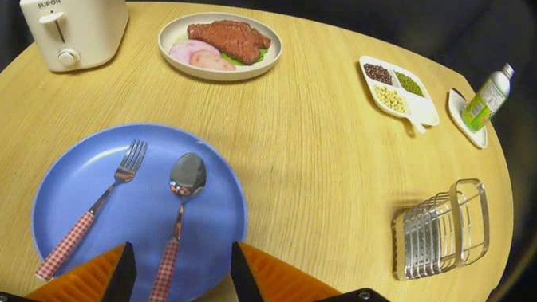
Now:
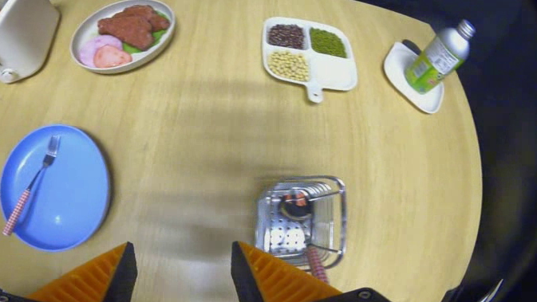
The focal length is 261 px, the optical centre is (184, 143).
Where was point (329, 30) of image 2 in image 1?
[406, 74]
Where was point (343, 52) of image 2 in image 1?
[422, 93]
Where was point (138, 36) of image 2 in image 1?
[242, 47]
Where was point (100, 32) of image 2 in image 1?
[191, 37]
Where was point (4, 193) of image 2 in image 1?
[38, 212]
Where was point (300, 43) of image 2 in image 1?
[390, 82]
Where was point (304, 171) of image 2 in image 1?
[421, 197]
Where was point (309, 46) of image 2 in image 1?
[399, 85]
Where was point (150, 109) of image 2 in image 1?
[270, 125]
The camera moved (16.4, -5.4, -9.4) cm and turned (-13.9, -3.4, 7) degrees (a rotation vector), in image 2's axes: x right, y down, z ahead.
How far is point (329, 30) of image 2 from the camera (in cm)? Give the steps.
In image 1: (406, 74)
Lens distortion: too large to triangulate
Depth by eye ≈ 36.0 cm
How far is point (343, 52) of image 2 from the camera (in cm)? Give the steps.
In image 1: (422, 93)
Lens distortion: too large to triangulate
Depth by eye ≈ 34.2 cm
